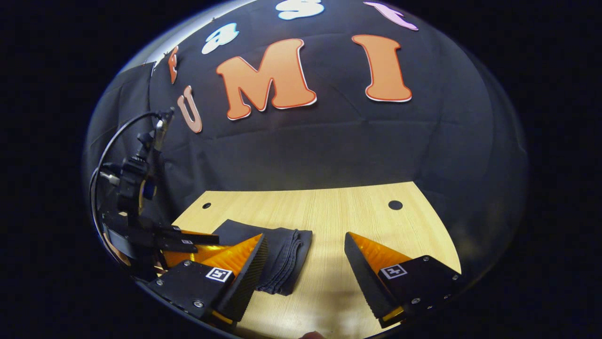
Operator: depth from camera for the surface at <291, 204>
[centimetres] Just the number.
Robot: 59.4
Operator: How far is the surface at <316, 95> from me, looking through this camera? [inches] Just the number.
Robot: 16.5
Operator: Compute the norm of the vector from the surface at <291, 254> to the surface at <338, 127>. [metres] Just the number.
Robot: 0.453
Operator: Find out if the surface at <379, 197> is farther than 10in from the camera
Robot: Yep.
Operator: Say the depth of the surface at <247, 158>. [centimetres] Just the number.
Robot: 63.6
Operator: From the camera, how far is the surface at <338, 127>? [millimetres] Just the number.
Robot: 475
